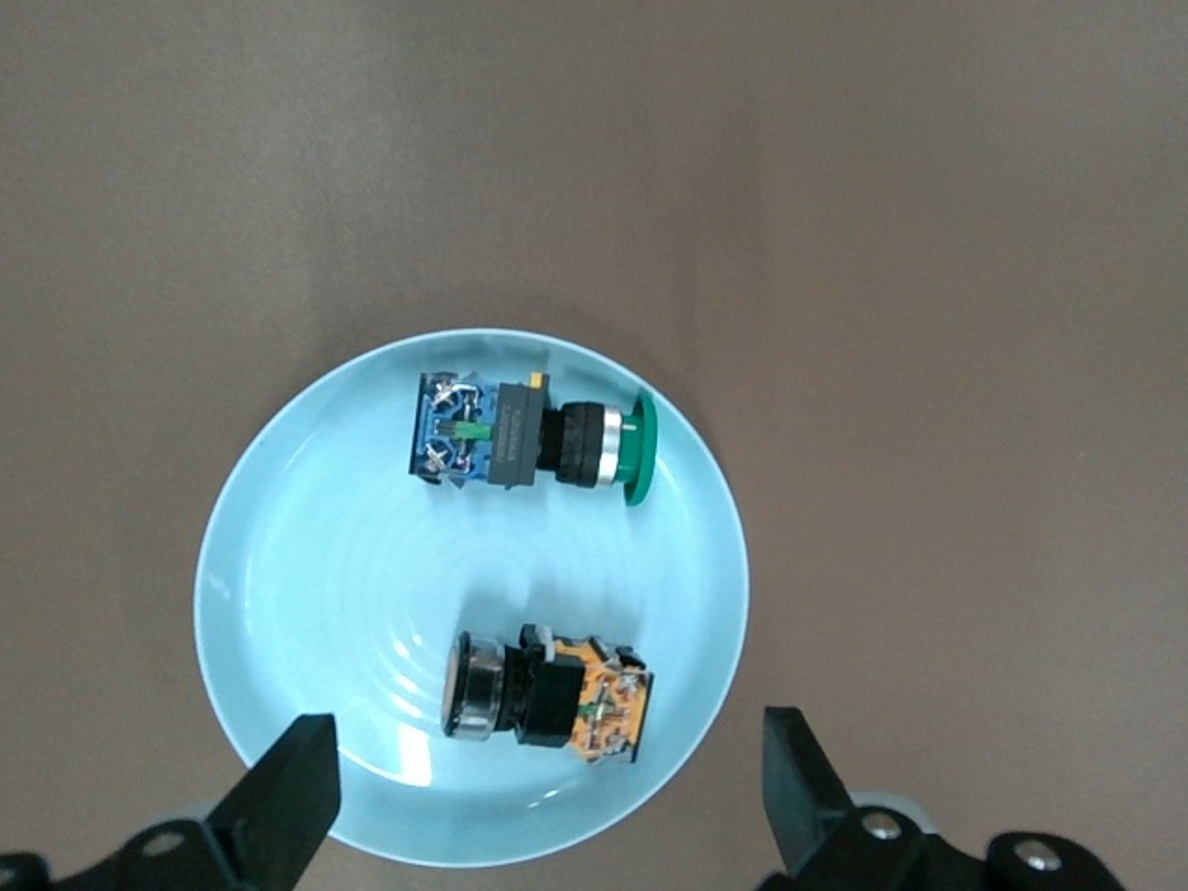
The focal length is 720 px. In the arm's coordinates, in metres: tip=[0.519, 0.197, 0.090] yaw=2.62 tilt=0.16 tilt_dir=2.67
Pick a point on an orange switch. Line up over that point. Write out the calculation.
Orange switch: at (550, 693)
Spot straight below the gripper: (527, 603)
Offset right in the image ~ 0.005 m
Offset up in the image ~ -0.023 m
Image right, in the arm's axes = (cos(yaw), sin(yaw)) = (cos(2.62), sin(2.62)) = (-0.867, 0.498)
Image up, in the arm's axes = (-sin(yaw), cos(yaw)) = (-0.498, -0.867)
Move = offset right * image right + offset up * image up = 0.005 * (-0.867, 0.498) + (-0.023) * (-0.498, -0.867) = (0.007, 0.022) m
New position = tip + move = (0.519, 0.197) + (0.007, 0.022) = (0.526, 0.219) m
Length of the move = sqrt(0.007**2 + 0.022**2) = 0.023 m
Lined up before moving (within 0.02 m)? 0.023 >= 0.02, so no
